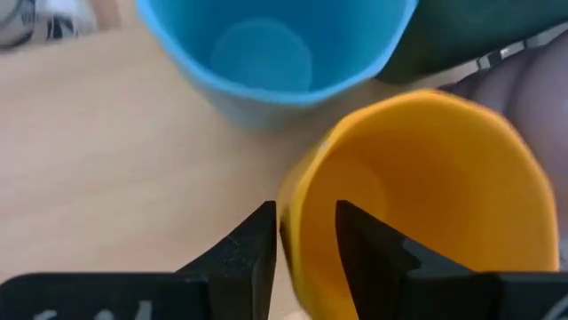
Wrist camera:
<question>In this image, which is closer: the spot at pixel x=404, y=246 or the blue mug at x=265, y=44? Answer in JSON.</question>
<answer>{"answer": "spot at pixel x=404, y=246"}</answer>
<question>Estimate the camera's range to the lilac mug at x=532, y=89. [centimetres] A rough figure will do. Answer in JSON.</question>
<answer>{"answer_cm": 10}</answer>
<question>The lilac mug at x=532, y=89 is how far from the blue mug at x=265, y=44 in centimetres? A rough figure will do. Answer in JSON.</question>
<answer>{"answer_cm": 14}</answer>
<question>what is distance between the spot at pixel x=394, y=18 and the spot at pixel x=403, y=38
[centimetres] A rough figure will do. Answer in JSON.</question>
<answer>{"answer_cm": 5}</answer>
<question>How far is the spot at pixel x=275, y=120 from me, looking through this camera in centimetres? A rough figure will do. Answer in JSON.</question>
<answer>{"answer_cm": 18}</answer>
<question>What is the distance between the spot at pixel x=531, y=209 and the spot at pixel x=275, y=120, measured point to point in centimetres? A rough figure will do. Answer in JSON.</question>
<answer>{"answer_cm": 13}</answer>
<question>How far is the spot at pixel x=82, y=229 away from the spot at pixel x=404, y=246 in centimetres? A rough figure will do. Answer in JSON.</question>
<answer>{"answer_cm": 18}</answer>
<question>So how far away from us is the spot at pixel x=82, y=229 in this picture in centimetres? A rough figure will do. Answer in JSON.</question>
<answer>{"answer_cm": 17}</answer>
